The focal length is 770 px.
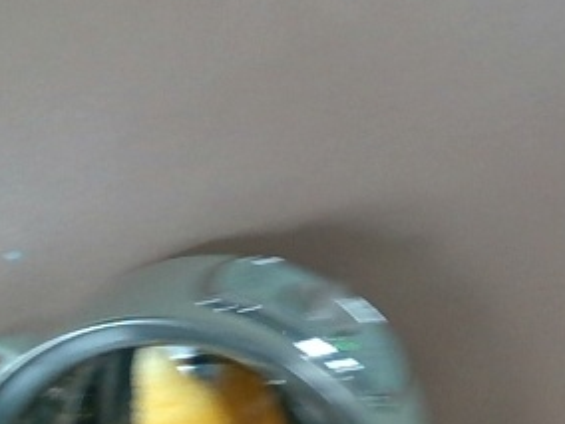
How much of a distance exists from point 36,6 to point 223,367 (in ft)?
0.832

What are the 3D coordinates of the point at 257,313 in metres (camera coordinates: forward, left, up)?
(0.378, 0.011, -0.049)

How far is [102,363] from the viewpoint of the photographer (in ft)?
1.372

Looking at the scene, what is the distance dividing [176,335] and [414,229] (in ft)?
0.574

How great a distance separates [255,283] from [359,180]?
0.101 meters

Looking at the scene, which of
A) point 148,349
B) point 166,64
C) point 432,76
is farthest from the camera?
point 166,64

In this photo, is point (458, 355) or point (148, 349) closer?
point (148, 349)

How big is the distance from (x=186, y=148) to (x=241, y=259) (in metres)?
0.085

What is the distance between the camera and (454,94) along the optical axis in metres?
0.449

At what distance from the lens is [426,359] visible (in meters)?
0.479

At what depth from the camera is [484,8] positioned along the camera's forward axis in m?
0.438

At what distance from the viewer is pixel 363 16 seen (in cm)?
45.3

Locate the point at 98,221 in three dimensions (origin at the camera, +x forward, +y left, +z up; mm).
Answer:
(505, 113, -6)

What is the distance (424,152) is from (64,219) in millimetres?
230

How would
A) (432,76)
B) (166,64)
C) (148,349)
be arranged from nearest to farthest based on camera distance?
1. (148,349)
2. (432,76)
3. (166,64)

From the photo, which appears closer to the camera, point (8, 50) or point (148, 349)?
point (148, 349)

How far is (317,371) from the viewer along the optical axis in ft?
1.151

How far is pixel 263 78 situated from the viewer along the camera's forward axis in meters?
0.472

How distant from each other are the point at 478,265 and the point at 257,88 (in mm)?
173

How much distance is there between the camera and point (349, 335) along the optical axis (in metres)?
0.396

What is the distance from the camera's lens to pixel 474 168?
1.490ft

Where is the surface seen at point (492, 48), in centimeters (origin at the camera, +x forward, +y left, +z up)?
(44.0, -12.3, 9.6)

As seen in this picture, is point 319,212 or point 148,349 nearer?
point 148,349
